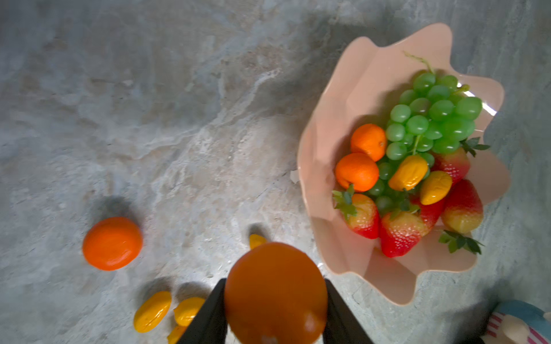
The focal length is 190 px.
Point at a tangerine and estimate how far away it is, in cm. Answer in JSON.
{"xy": [276, 289], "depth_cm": 7.1}
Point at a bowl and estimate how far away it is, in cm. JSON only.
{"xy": [374, 73], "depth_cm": 19.7}
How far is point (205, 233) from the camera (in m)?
0.21
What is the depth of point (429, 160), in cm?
21.5
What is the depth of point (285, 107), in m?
0.22
